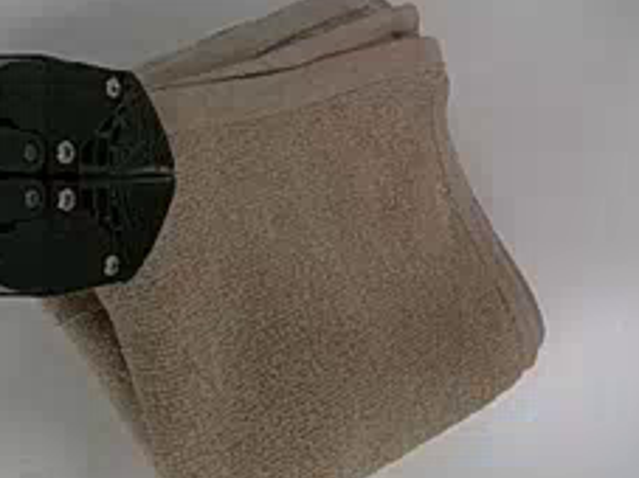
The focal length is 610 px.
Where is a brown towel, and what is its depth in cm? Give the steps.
Pixel: (322, 321)
Edges: (189, 50), (372, 471)
Span in the image = sqrt((372 - 189)^2 + (471 - 50)^2) = 459 px
Physical span: about 18.0 cm
Distance from the camera = focal length * physical span / span in the image = 610 * 18.0 / 459 = 23.9 cm
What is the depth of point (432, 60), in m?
0.26
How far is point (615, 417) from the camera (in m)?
0.36
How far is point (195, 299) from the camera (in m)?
0.22
